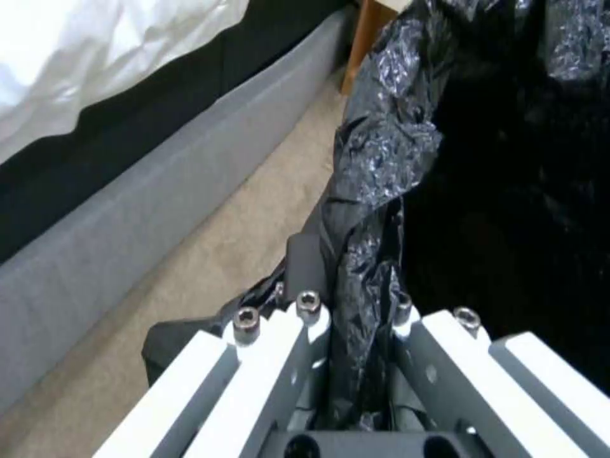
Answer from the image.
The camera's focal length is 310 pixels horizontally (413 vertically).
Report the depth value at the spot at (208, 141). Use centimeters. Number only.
57.6
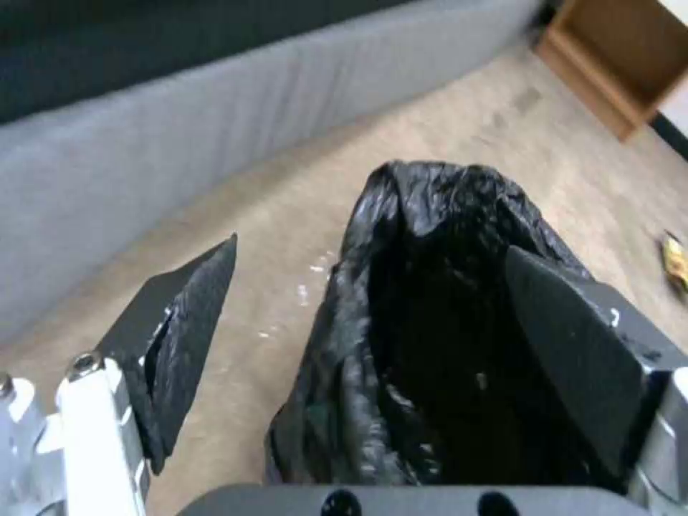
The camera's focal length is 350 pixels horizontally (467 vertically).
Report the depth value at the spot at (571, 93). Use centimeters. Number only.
118.4
